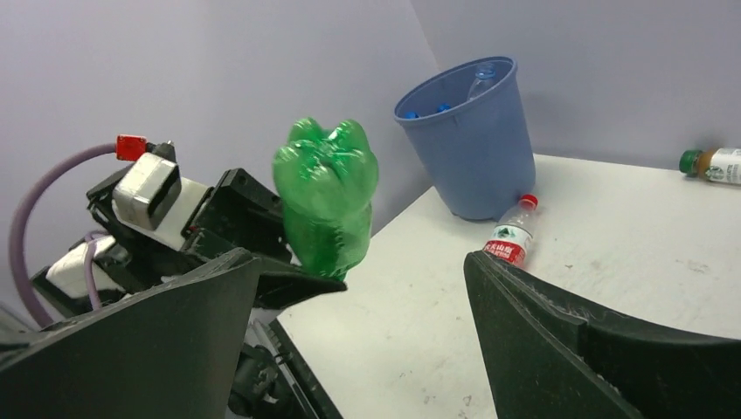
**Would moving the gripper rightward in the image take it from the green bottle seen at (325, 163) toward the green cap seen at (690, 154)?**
yes

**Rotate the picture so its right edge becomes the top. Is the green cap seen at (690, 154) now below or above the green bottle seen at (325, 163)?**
above

